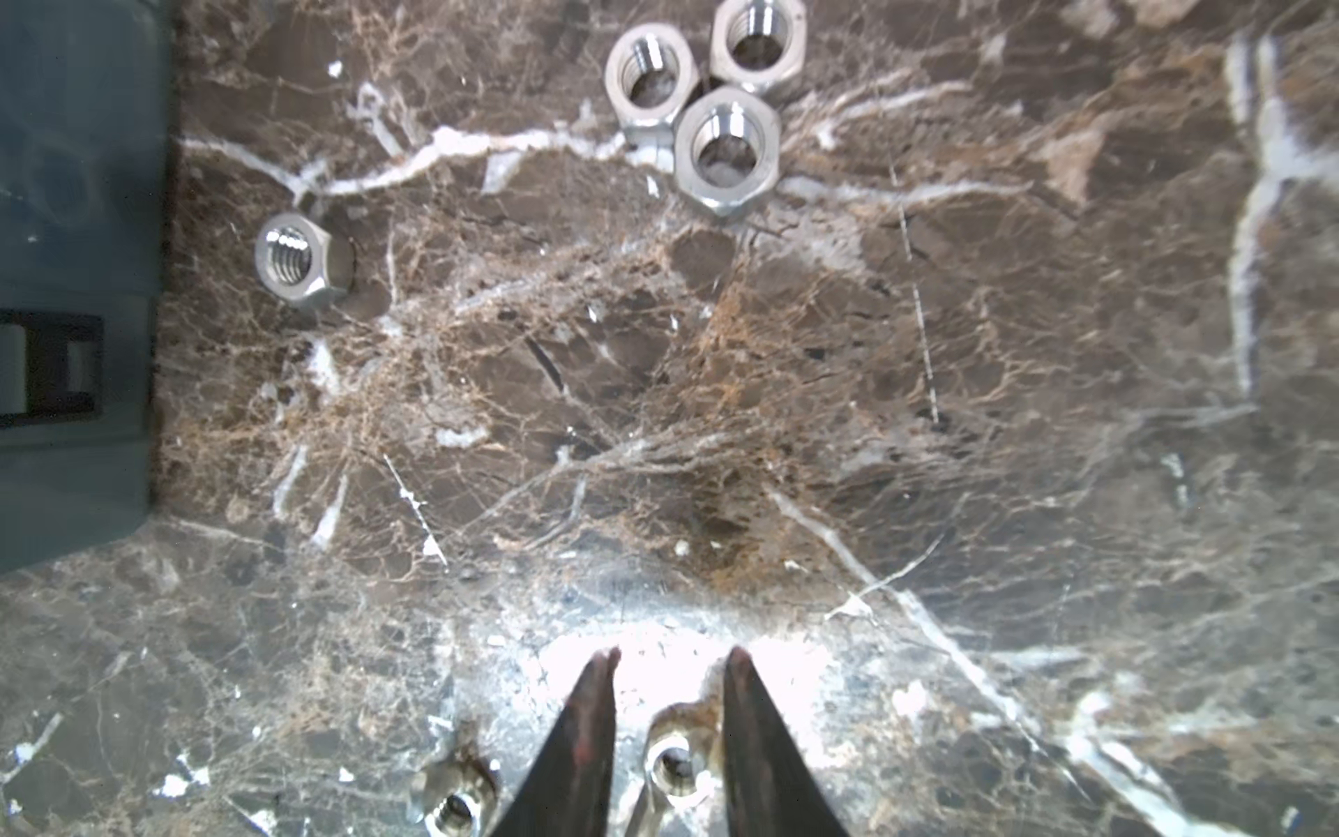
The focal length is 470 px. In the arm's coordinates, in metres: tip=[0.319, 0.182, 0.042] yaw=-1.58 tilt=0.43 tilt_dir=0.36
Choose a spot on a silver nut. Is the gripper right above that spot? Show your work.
Silver nut: pixel (304, 259)
Where the gripper would land: (689, 607)
Offset right in the image ~ -0.109 m
Offset up in the image ~ 0.088 m
Image right, in the arm's axes = (cos(yaw), sin(yaw)) = (cos(-1.58), sin(-1.58)) = (-0.009, -1.000)
Image up, in the arm's axes = (-sin(yaw), cos(yaw)) = (1.000, -0.009)
Move = offset right * image right + offset up * image up = -0.109 * (-0.009, -1.000) + 0.088 * (1.000, -0.009) = (0.089, 0.108) m
Target = tip + move = (0.319, 0.182) + (0.089, 0.108) = (0.408, 0.290) m
Distance to move = sqrt(0.089**2 + 0.108**2) = 0.140 m
Lined up (within 0.02 m)? 0.140 >= 0.02, so no
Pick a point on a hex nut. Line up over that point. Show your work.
Hex nut: pixel (727, 114)
Where the gripper would land: (689, 607)
Offset right in the image ~ 0.009 m
Offset up in the image ~ 0.114 m
Image right, in the arm's axes = (cos(yaw), sin(yaw)) = (cos(-1.58), sin(-1.58)) = (-0.009, -1.000)
Image up, in the arm's axes = (-sin(yaw), cos(yaw)) = (1.000, -0.009)
Move = offset right * image right + offset up * image up = 0.009 * (-0.009, -1.000) + 0.114 * (1.000, -0.009) = (0.114, -0.010) m
Target = tip + move = (0.319, 0.182) + (0.114, -0.010) = (0.433, 0.172) m
Distance to move = sqrt(0.114**2 + (-0.010)**2) = 0.114 m
Lined up before the move (within 0.02 m)? 0.114 >= 0.02, so no
